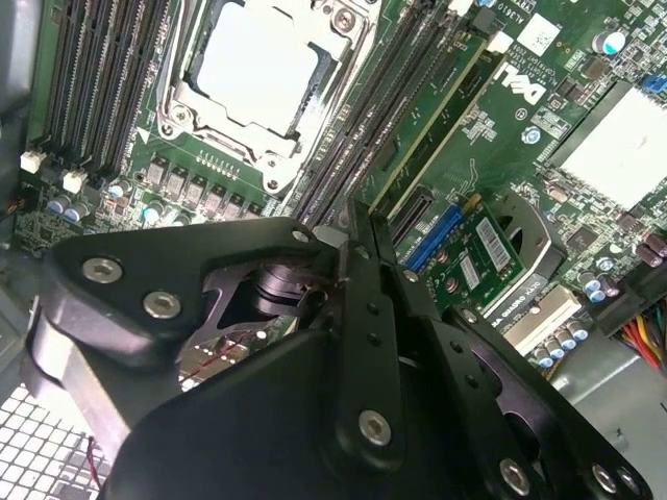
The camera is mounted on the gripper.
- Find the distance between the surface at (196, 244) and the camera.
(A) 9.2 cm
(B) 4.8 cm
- A
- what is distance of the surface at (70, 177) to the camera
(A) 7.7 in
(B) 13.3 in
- A
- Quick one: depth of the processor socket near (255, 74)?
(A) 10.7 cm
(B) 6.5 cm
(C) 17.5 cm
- C
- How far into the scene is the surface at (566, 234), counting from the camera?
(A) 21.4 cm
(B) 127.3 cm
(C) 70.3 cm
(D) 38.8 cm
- A
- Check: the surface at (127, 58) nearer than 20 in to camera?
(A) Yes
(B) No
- A
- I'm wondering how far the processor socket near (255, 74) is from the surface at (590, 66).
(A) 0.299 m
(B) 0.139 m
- B
